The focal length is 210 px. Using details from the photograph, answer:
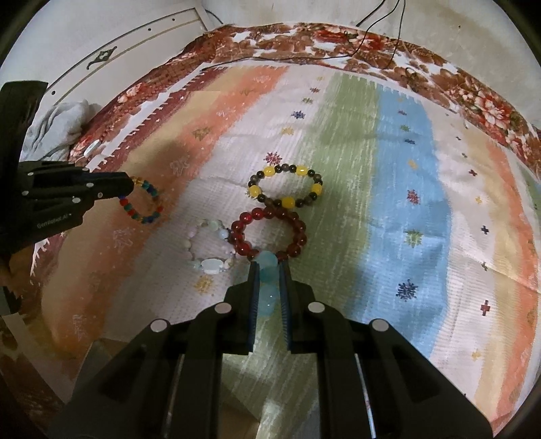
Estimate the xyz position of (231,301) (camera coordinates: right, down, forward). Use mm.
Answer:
(-17, 35, 82)

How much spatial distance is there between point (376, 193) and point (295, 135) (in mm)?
144

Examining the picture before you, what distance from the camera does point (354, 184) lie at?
0.23 metres

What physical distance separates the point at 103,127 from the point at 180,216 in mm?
459

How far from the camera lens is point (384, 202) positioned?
0.22 meters

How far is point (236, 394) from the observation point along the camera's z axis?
0.436ft

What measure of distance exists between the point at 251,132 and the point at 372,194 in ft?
0.64

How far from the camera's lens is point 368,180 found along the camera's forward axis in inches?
9.27

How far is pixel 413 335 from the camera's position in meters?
0.14

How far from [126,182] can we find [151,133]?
255 millimetres

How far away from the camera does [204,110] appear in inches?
13.88

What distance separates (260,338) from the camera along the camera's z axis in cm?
16.1

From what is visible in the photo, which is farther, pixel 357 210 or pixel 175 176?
pixel 175 176

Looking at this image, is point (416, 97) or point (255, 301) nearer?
point (255, 301)

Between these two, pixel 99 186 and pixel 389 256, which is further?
pixel 389 256

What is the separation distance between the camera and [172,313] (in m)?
0.17

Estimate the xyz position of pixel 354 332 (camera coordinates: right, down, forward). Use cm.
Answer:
(3.1, 4.2, 6.3)
